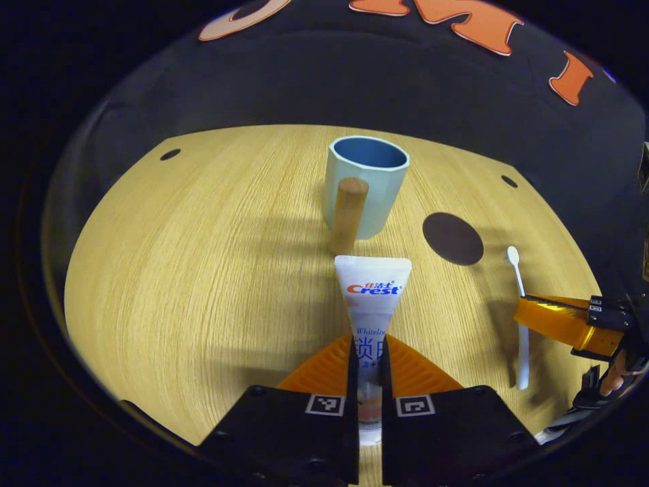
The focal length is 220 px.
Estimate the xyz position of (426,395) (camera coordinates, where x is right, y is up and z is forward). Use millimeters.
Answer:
(35, -66, 59)

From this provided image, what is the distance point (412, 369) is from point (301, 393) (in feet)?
0.18

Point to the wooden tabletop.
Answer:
(202,270)

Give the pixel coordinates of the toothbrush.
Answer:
(518, 285)

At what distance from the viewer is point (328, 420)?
0.169 ft

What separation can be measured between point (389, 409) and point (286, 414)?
0.126ft

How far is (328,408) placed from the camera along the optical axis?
0.194ft

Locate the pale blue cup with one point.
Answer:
(366, 186)

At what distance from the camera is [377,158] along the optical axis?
0.21 meters

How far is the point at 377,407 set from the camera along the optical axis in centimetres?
8.6

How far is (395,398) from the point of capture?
6.2 cm

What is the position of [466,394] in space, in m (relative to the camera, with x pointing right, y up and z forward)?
(0.049, -0.065, 0.051)

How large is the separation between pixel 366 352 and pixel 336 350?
0.66 inches

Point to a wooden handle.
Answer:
(347,215)

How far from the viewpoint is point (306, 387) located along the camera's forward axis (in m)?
0.08

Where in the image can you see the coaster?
(452, 238)

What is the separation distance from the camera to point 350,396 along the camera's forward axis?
70 millimetres

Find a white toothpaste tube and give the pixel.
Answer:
[373, 297]

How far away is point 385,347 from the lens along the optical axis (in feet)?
0.37

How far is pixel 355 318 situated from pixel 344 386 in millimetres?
47
